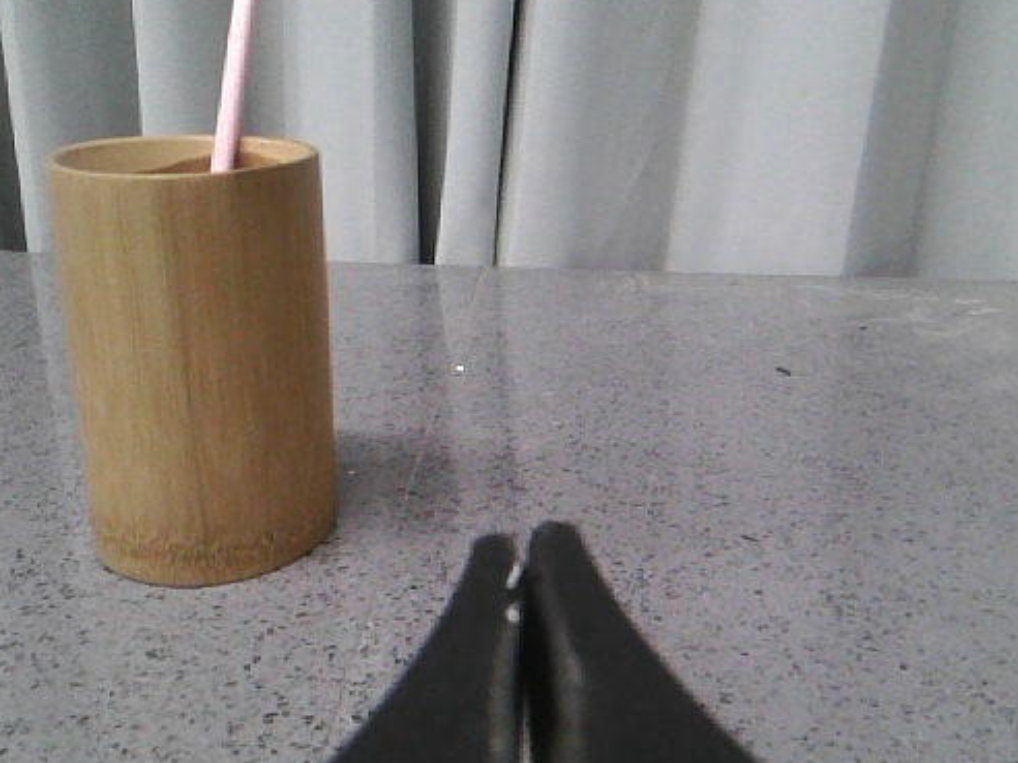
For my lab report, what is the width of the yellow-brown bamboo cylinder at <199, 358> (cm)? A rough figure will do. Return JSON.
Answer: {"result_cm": 7}
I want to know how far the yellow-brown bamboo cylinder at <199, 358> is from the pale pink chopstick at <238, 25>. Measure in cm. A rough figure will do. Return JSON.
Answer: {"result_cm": 13}
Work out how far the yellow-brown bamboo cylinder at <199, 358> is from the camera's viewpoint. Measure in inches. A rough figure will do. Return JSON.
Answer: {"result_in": 11}
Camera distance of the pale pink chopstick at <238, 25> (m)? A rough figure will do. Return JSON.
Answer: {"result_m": 0.35}
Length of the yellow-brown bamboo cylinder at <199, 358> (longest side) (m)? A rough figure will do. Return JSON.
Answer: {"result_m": 0.15}
